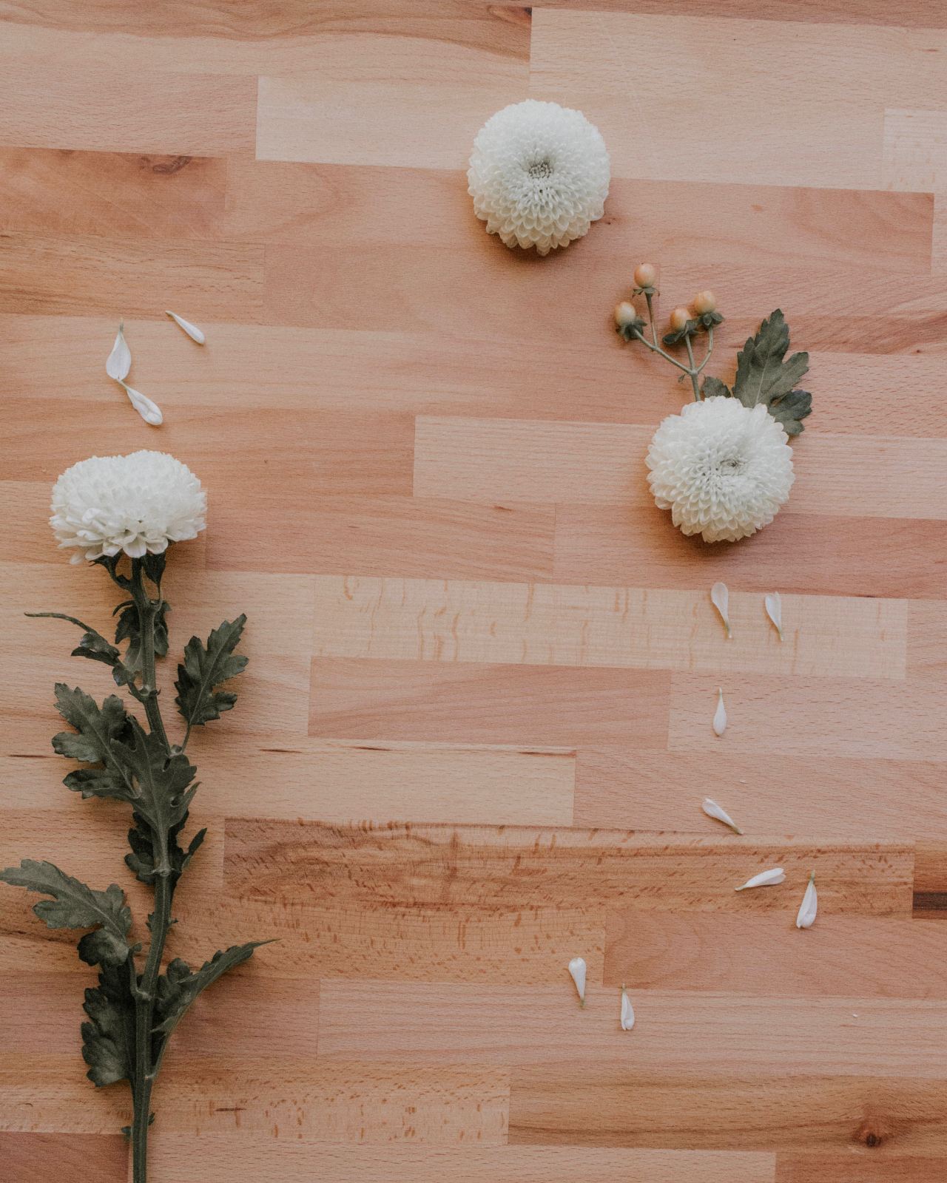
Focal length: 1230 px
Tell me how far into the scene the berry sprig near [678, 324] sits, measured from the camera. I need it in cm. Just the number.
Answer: 53.5
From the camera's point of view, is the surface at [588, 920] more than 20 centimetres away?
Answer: Yes.
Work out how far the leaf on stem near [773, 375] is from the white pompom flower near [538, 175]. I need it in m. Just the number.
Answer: 0.133
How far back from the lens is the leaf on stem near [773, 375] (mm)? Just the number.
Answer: 538
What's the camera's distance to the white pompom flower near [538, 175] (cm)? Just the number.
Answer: 51.6
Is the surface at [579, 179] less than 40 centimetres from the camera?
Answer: No.
